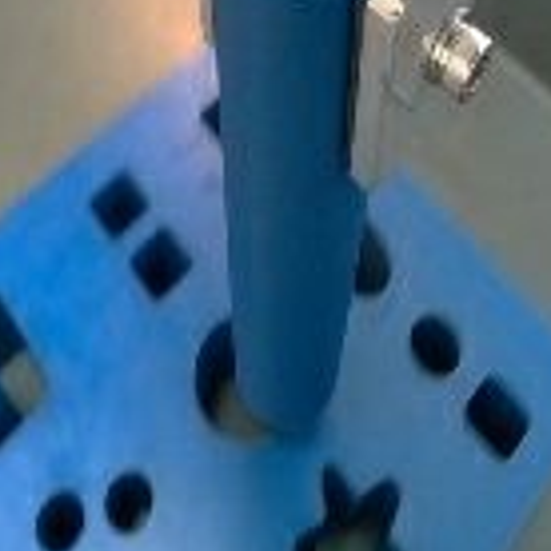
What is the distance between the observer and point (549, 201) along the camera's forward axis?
36.0 cm

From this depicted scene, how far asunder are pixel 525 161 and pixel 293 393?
0.234 metres

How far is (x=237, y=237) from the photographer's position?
0.162 meters

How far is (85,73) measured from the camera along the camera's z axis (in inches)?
15.45

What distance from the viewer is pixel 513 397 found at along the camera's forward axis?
0.265 m

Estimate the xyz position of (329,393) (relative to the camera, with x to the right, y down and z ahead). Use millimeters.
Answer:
(19, 30, 220)

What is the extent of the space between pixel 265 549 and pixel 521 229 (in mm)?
206

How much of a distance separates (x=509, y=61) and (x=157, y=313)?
267mm

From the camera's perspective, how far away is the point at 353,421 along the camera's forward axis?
0.258 metres

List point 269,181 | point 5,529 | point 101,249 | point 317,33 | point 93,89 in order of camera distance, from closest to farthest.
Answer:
point 317,33 < point 269,181 < point 5,529 < point 101,249 < point 93,89

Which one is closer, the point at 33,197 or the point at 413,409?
the point at 413,409

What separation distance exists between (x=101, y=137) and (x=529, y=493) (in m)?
0.225

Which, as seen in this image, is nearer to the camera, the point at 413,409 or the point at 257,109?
the point at 257,109

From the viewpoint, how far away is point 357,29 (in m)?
0.113

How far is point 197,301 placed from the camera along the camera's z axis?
0.900 ft

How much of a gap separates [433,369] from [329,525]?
0.238ft

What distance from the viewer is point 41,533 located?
0.796 feet

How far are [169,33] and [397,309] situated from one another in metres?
0.224

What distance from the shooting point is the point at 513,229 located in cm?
35.2

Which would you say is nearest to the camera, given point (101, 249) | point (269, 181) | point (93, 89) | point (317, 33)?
point (317, 33)

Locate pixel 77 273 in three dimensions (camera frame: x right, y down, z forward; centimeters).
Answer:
(-8.8, -0.1, 27.7)

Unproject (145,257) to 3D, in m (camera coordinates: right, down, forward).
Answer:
(-0.060, -0.007, 0.290)
